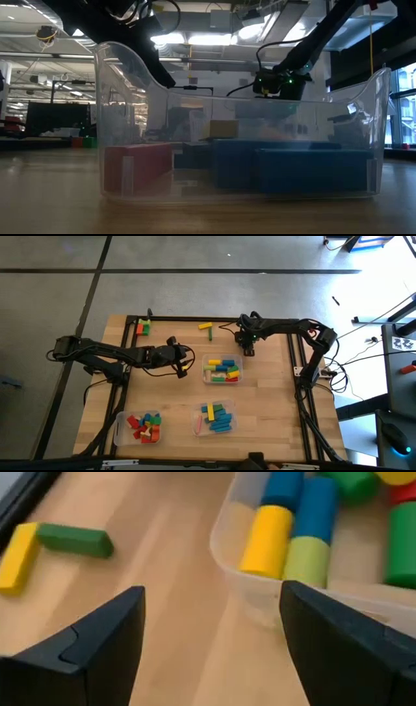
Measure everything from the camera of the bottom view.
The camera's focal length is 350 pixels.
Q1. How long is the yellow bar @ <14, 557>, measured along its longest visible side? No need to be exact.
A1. 3 inches

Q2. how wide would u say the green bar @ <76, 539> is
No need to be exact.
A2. 1 inch

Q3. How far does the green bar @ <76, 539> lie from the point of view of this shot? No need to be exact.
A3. 13 inches

